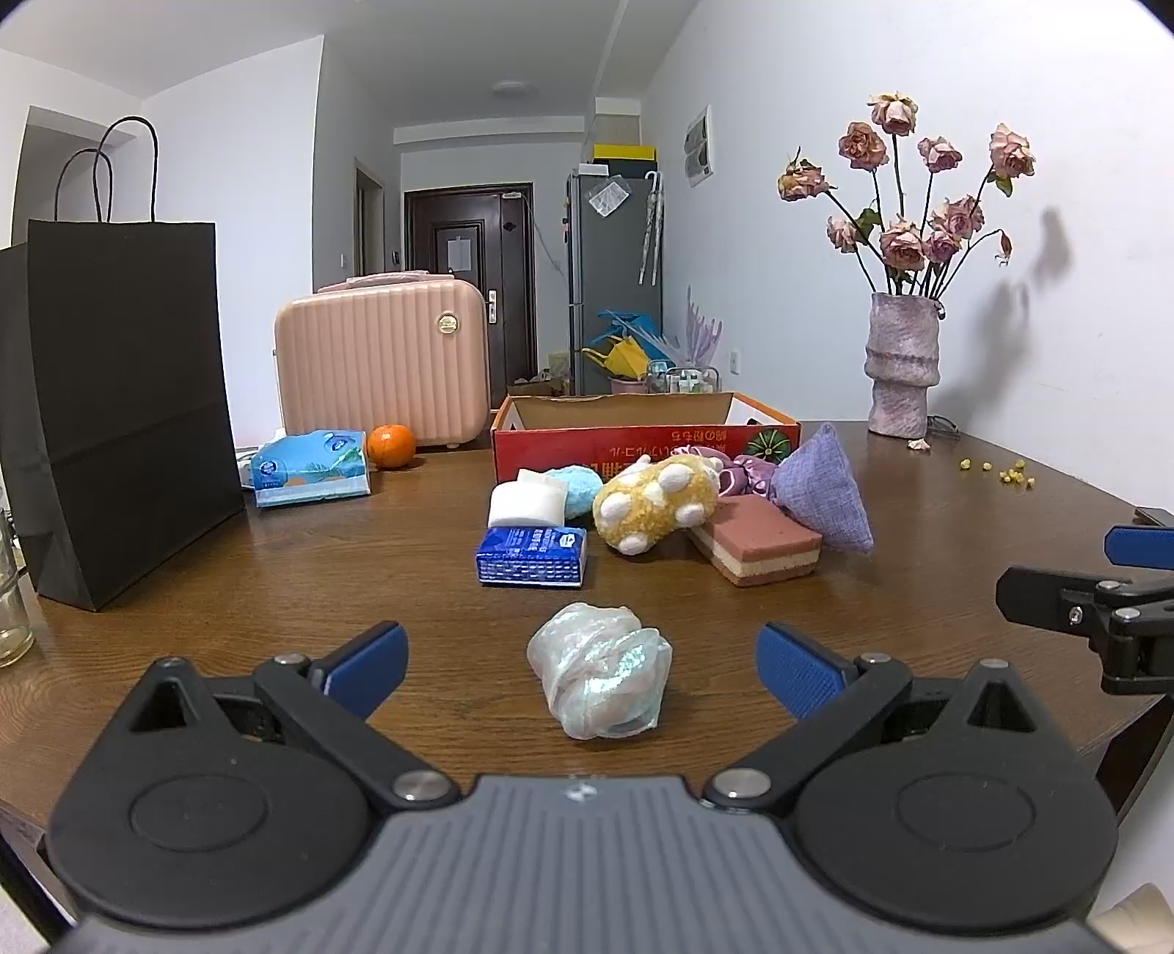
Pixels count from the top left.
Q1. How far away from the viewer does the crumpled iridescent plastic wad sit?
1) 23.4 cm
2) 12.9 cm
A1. 1)

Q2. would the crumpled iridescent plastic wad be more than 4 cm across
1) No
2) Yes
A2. 2)

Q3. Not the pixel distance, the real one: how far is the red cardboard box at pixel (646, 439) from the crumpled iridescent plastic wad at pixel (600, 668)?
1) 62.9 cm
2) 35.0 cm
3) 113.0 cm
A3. 2)

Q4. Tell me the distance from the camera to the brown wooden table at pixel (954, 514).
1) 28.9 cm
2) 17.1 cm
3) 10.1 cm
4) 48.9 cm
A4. 4)

